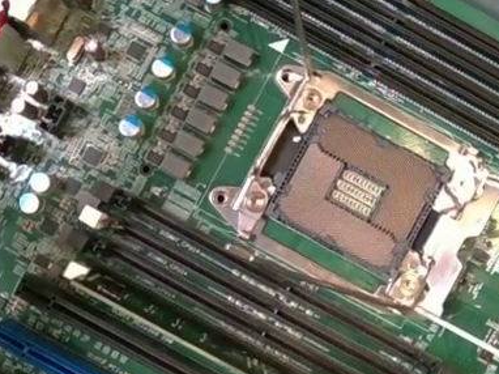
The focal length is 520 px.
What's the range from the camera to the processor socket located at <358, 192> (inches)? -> 8.2 inches
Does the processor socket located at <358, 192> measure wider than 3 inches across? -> no
